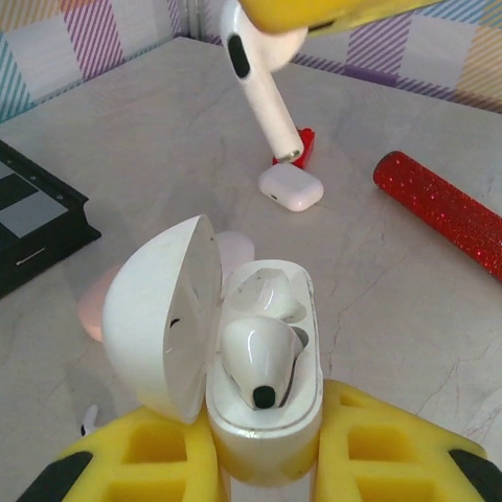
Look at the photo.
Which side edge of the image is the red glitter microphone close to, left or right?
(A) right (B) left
A
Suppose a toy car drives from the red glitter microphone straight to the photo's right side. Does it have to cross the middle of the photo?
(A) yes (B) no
B
